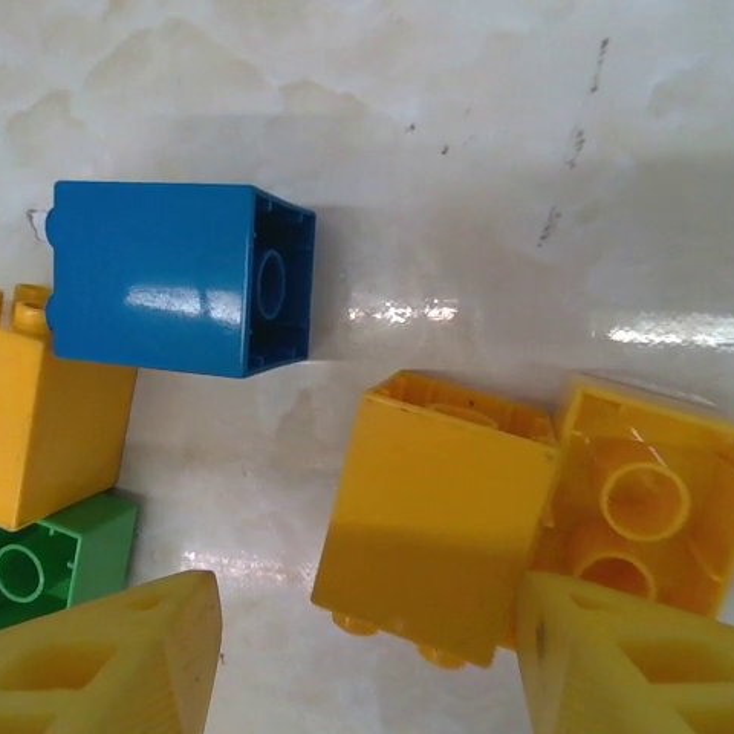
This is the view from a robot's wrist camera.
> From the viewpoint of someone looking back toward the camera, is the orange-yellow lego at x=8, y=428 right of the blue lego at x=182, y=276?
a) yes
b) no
a
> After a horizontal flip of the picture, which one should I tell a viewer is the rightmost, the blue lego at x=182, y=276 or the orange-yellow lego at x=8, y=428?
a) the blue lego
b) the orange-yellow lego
b
